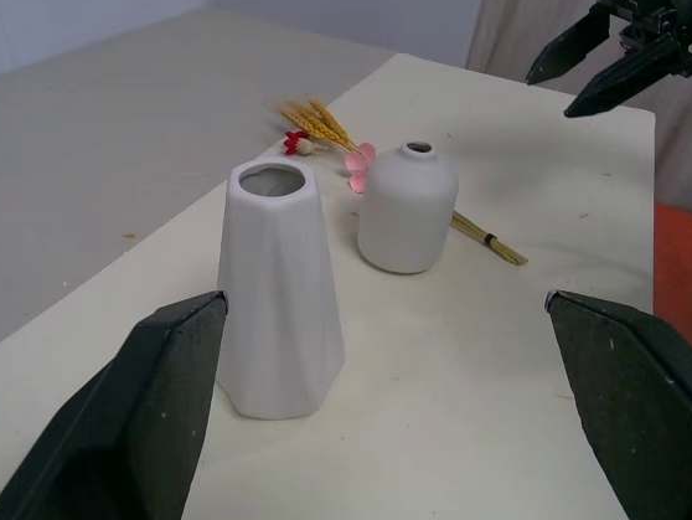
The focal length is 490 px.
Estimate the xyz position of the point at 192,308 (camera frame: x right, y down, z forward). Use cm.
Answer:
(-2.7, 0.8, 8.4)

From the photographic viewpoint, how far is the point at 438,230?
0.354 metres

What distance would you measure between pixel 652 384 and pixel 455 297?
11.77 inches

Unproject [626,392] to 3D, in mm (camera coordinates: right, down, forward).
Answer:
(43, 20, 73)

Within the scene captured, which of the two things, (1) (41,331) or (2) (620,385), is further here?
(1) (41,331)

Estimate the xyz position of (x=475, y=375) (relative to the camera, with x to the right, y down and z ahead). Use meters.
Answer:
(0.083, 0.074, 0.309)

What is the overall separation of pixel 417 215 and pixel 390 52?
54.2 centimetres

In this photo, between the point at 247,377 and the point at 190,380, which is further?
the point at 247,377

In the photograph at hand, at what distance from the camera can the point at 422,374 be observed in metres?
0.307

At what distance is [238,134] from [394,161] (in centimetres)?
25.8

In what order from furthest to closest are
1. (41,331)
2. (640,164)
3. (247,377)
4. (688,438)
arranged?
(640,164), (41,331), (247,377), (688,438)

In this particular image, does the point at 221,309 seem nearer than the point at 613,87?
Yes

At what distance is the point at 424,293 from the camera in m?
0.365

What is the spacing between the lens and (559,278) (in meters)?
0.388

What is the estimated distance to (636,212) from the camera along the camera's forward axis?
475 millimetres

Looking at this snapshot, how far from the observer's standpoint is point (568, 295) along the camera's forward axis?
0.315ft

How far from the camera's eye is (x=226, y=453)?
0.845 ft

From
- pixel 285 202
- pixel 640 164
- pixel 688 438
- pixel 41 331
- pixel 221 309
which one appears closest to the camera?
pixel 688 438

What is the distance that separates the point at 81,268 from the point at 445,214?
271 millimetres

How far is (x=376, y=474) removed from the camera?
0.837 feet

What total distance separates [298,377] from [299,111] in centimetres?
35.1

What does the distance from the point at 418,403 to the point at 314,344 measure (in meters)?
0.085

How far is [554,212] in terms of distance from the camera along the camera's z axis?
45.9cm
